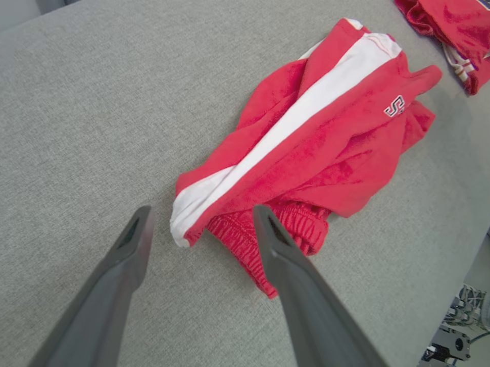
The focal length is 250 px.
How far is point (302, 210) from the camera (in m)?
0.173
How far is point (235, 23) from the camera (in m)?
0.256
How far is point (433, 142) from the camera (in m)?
0.276
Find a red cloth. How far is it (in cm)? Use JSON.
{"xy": [460, 30], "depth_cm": 31.4}
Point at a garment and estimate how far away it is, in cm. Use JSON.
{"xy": [332, 142], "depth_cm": 17.9}
